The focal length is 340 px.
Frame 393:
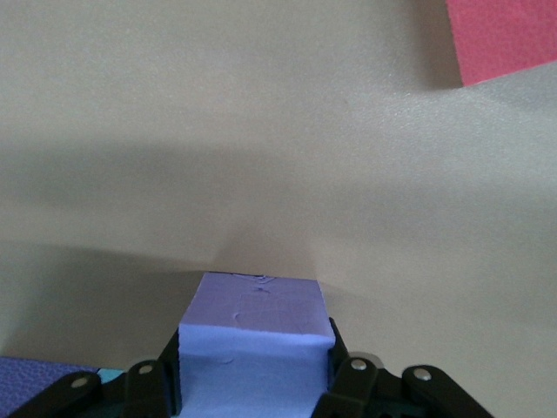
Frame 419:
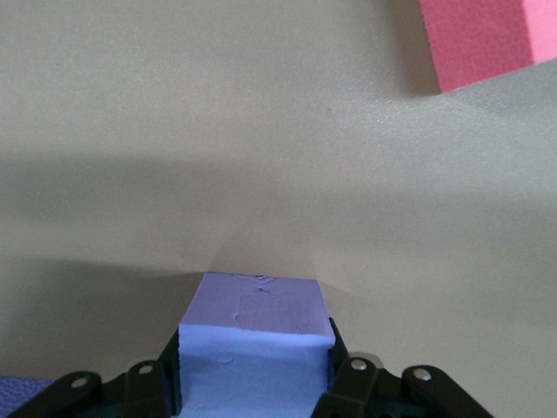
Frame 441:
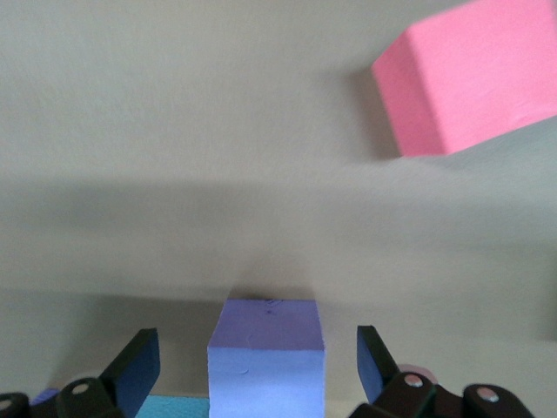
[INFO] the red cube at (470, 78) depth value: 14.5 cm
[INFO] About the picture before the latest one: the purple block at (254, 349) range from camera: 12.1 cm
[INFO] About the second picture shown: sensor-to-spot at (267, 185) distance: 17.1 cm
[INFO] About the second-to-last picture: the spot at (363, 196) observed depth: 17.2 cm
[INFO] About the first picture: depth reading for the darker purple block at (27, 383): 19.2 cm
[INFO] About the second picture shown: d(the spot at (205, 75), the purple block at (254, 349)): 12.4 cm
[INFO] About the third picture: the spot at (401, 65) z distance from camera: 16.2 cm
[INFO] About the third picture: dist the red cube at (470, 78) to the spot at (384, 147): 6.7 cm
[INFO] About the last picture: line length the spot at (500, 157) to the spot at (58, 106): 27.8 cm
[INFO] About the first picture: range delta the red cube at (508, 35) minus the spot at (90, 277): -6.5 cm
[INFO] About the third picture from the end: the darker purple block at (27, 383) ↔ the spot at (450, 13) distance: 29.3 cm
